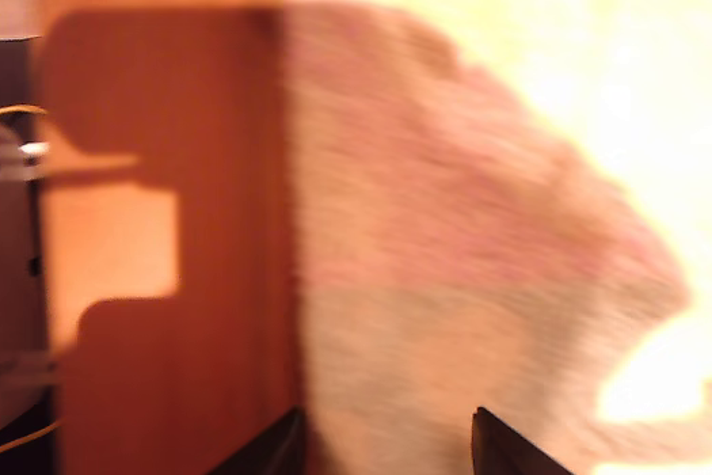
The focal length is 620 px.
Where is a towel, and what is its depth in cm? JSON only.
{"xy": [479, 242], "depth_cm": 14.5}
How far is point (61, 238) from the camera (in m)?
0.137
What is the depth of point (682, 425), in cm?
15.0
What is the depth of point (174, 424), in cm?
14.1
